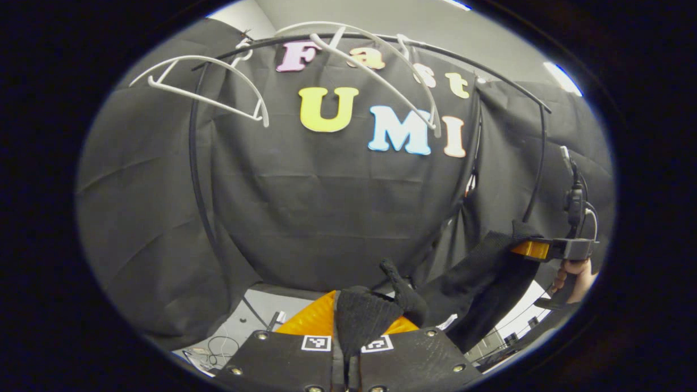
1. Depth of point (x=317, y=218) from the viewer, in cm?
37.8 cm
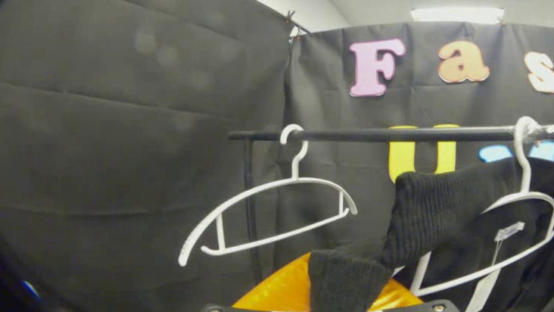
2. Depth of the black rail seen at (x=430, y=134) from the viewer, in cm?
23.2 cm
